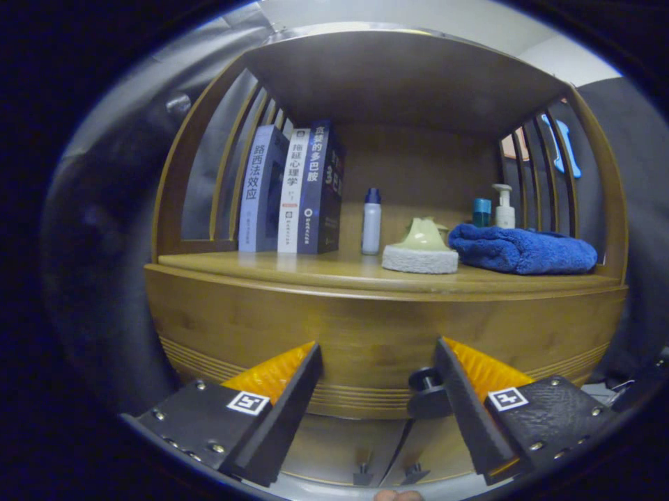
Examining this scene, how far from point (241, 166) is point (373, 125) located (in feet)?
1.180

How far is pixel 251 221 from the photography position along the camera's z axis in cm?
34.0

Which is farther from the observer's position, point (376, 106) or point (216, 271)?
point (376, 106)

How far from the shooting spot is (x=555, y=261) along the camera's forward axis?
0.493 feet

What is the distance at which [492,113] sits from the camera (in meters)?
0.314

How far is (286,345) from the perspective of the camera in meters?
0.148

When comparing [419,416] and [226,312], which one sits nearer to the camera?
[419,416]

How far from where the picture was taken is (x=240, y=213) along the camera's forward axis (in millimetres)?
344

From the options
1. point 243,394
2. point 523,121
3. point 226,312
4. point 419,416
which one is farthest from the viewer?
point 523,121

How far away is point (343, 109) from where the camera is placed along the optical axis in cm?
42.9

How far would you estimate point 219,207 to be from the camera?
0.967 ft

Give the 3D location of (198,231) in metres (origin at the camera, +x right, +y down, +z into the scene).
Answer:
(-0.344, -0.057, 0.498)

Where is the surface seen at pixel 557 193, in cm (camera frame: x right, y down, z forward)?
(36.1, -12.0, 23.1)

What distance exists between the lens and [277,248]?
393 millimetres

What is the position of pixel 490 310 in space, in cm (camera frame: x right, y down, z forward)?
(10.3, 4.7, 12.2)

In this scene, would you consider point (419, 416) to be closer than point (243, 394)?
No

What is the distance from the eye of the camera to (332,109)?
43.2 cm

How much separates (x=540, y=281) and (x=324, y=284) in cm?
17.8

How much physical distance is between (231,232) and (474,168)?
0.549 metres

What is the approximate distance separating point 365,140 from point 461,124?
24.3cm

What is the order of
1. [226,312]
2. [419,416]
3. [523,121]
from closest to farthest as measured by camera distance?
1. [419,416]
2. [226,312]
3. [523,121]

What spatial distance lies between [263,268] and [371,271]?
89 millimetres

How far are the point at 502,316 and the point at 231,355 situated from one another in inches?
8.48
